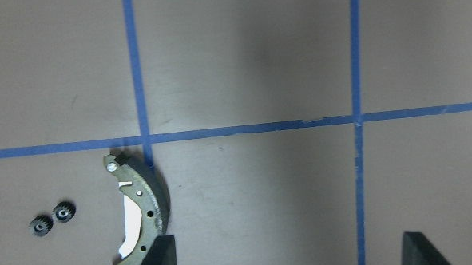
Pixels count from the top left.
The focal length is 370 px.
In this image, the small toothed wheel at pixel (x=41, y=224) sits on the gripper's left.
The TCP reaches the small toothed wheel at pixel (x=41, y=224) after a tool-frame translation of 0.254 m left, 0.100 m down and 0.239 m forward.
